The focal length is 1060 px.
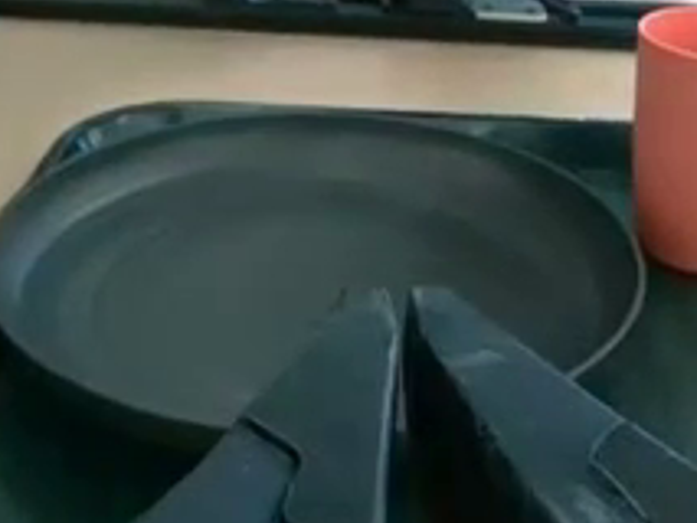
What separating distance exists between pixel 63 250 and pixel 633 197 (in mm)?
256

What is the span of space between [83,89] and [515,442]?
603mm

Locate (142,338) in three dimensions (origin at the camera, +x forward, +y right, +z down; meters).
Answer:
(0.406, -0.078, 0.028)

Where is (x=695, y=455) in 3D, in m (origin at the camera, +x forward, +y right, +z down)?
(0.372, 0.117, 0.065)

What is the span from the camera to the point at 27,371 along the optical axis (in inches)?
14.03

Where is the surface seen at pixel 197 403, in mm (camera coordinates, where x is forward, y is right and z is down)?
(375, -52, 49)

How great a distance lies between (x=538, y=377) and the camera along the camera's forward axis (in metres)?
0.09

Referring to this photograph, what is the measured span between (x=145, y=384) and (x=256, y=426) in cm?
31.5

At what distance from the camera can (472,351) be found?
0.09 m

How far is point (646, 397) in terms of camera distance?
0.40 metres

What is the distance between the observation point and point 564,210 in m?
0.47

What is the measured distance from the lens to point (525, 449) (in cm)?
7.5

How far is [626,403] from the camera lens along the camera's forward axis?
0.40 meters

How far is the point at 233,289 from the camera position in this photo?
1.443 ft

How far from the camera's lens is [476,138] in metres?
0.52

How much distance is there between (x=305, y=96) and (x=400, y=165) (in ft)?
0.47
